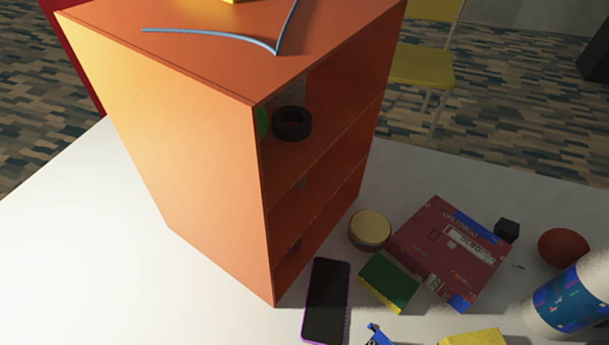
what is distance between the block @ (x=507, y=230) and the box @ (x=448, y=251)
about 14.9 cm
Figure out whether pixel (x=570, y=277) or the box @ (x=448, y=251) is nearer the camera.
pixel (x=570, y=277)
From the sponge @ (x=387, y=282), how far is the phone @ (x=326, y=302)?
about 11.2 cm
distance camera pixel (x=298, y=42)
about 30.9 cm
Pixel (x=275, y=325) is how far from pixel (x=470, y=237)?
about 39.4 cm
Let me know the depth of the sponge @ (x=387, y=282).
about 55.1 cm
